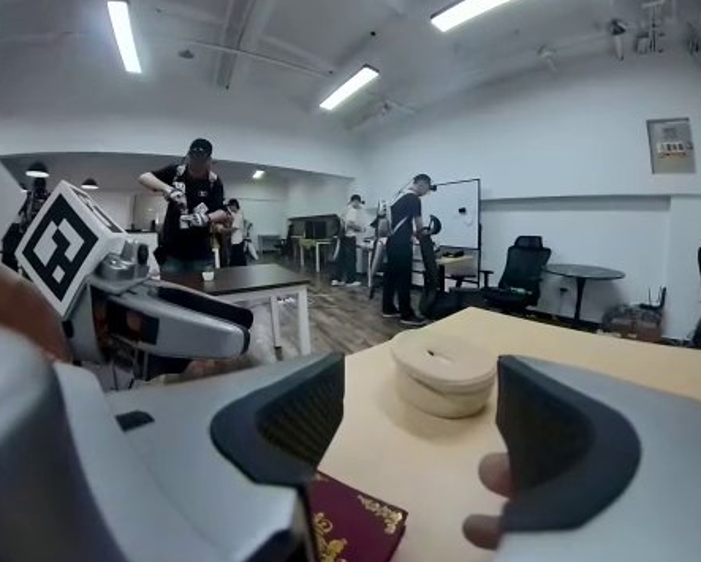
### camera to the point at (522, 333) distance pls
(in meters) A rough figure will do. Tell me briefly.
It's about 0.6 m away.

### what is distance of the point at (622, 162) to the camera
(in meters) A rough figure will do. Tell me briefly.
Somewhere near 1.1 m.

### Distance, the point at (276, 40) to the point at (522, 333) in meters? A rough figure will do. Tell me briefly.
They're about 3.8 m apart.

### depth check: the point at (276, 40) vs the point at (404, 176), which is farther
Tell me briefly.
The point at (404, 176) is deeper.

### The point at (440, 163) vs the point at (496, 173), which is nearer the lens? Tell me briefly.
That would be the point at (496, 173).

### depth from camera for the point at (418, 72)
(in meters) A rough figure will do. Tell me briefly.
It's roughly 2.3 m from the lens.

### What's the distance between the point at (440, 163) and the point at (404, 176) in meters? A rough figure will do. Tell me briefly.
Around 0.8 m.

